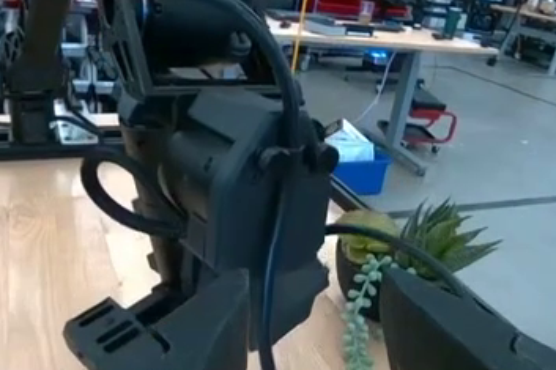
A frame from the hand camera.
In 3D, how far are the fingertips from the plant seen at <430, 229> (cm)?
34.5 centimetres
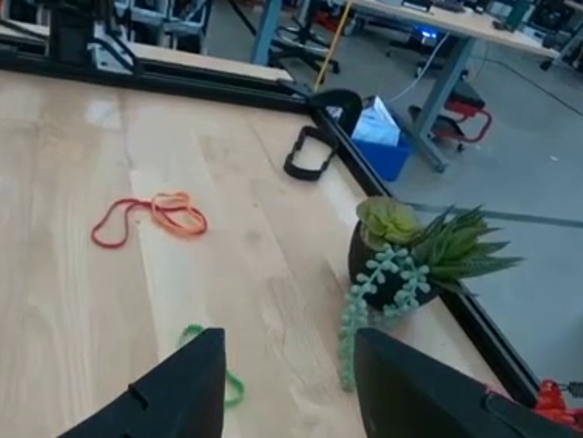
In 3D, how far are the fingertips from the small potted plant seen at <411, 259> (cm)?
33.9 centimetres
